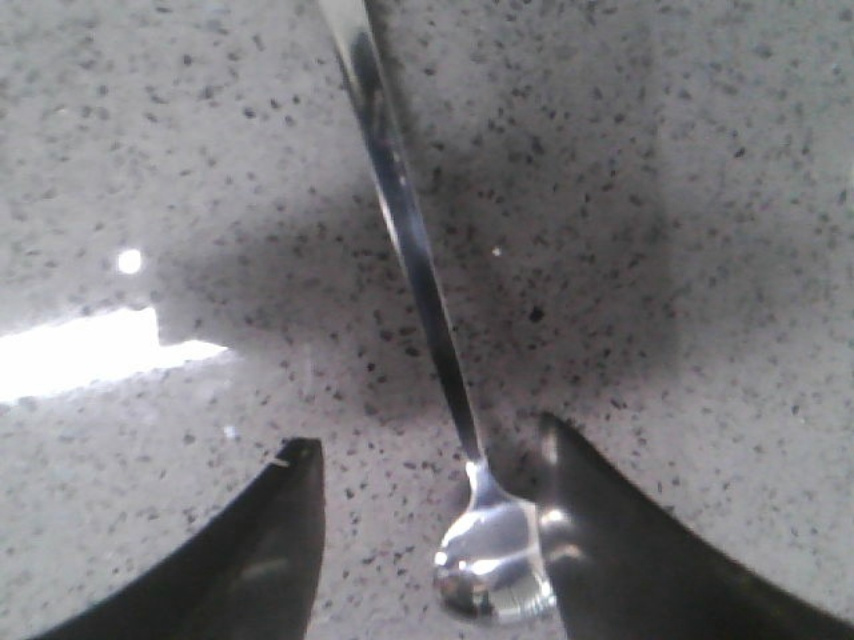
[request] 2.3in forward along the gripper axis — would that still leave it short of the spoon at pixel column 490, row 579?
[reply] No.
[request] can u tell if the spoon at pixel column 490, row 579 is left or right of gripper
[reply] Right.
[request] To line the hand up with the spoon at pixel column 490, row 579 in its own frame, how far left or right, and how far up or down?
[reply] Right 0.5in and down 1.9in.
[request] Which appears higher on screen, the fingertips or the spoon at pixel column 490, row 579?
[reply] The fingertips.
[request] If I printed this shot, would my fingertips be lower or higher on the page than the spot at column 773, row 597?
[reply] Higher.
